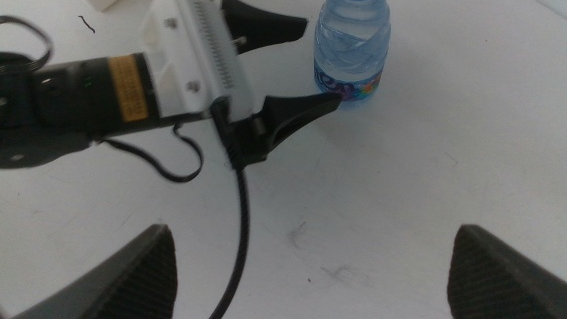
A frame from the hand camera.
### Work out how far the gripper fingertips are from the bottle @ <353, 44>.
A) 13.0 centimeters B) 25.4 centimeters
B

